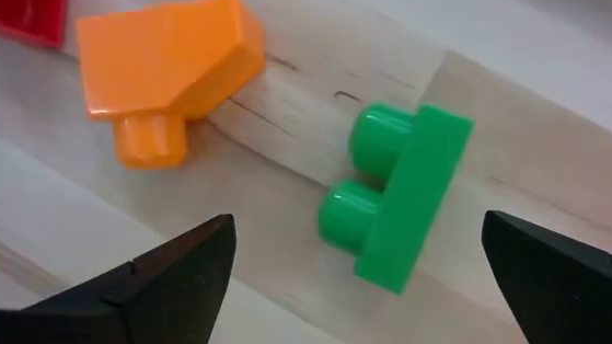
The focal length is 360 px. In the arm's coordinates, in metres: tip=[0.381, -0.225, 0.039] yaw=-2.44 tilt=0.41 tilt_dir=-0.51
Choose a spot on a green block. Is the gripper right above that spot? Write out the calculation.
Green block: at (407, 147)
Spot straight below the gripper: (371, 225)
Error right in the image ≈ 0.013 m
Error up in the image ≈ 0.027 m
Image right, in the arm's axes = (cos(yaw), sin(yaw)) = (cos(-2.44), sin(-2.44)) = (-0.764, -0.645)
Image up, in the arm's axes = (-sin(yaw), cos(yaw)) = (0.645, -0.764)
Move = error right × image right + error up × image up = 0.013 × (-0.764, -0.645) + 0.027 × (0.645, -0.764) = (0.007, -0.029) m
Target = tip + move = (0.381, -0.225) + (0.007, -0.029) = (0.388, -0.254) m
Distance to move = √(0.007² + (-0.029)²) = 0.030 m
Lined up (within 0.02 m)? 0.030 ≥ 0.02, so no
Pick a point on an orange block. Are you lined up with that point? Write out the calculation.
Orange block: at (172, 55)
Spot straight below the gripper: (371, 225)
Error right in the image ≈ -0.072 m
Error up in the image ≈ 0.061 m
Image right, in the arm's axes = (cos(yaw), sin(yaw)) = (cos(-2.44), sin(-2.44)) = (-0.764, -0.645)
Image up, in the arm's axes = (-sin(yaw), cos(yaw)) = (0.645, -0.764)
Move = error right × image right + error up × image up = -0.072 × (-0.764, -0.645) + 0.061 × (0.645, -0.764) = (0.094, 0.000) m
Target = tip + move = (0.381, -0.225) + (0.094, 0.000) = (0.475, -0.225) m
Distance to move = √(0.094² + 0.000²) = 0.094 m
Lined up (within 0.02 m)? 0.094 ≥ 0.02, so no
